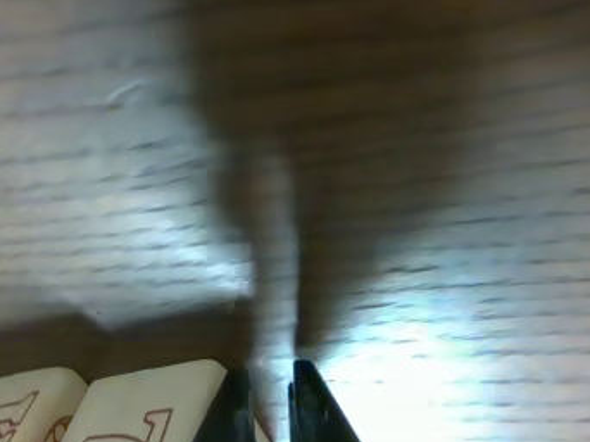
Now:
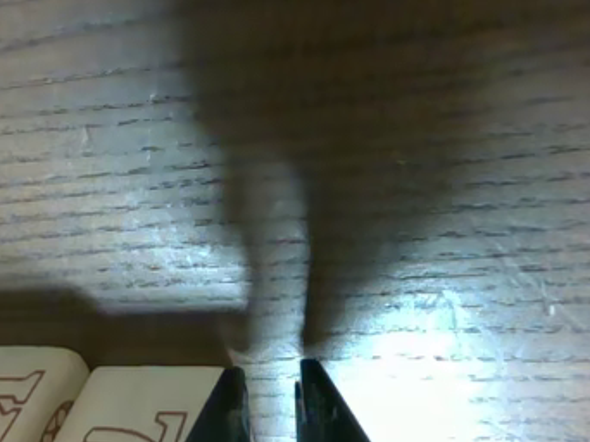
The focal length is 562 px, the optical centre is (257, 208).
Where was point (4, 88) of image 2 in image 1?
out of view
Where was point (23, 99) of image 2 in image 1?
out of view
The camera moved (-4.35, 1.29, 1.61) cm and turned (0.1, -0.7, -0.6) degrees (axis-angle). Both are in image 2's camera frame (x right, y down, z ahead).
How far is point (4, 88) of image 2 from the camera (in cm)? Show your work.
Match in image 1: out of view, so can't triangulate
Estimated depth ≈ 8.4 cm
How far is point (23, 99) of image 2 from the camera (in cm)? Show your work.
Match in image 1: out of view, so can't triangulate
Estimated depth ≈ 8.4 cm
